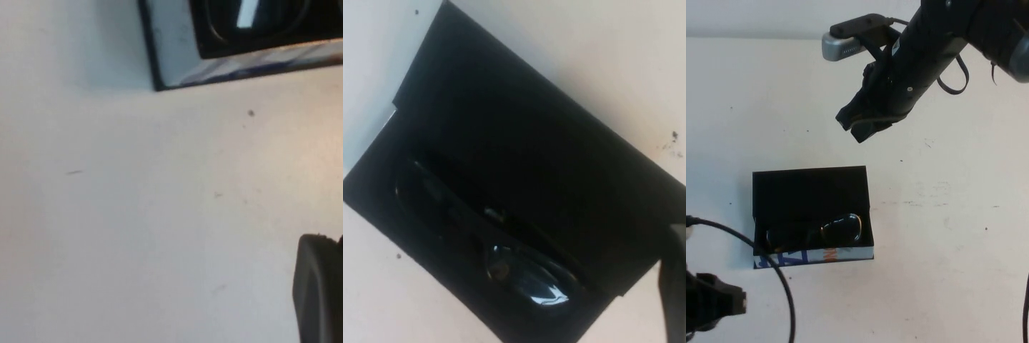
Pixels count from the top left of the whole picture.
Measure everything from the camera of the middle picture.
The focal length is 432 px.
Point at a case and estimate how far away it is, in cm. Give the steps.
Pixel: (541, 179)
Opposite edges: (396, 109), (627, 290)
Size in pixels = √((627 - 396)² + (290 - 109)²) = 293 px
True size ≈ 17.4 cm
Depth = focal length × true size / size in pixels = 432 × 17.4 / 293 = 25.7 cm
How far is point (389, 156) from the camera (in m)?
0.269
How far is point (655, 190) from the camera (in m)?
0.227
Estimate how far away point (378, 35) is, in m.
0.306
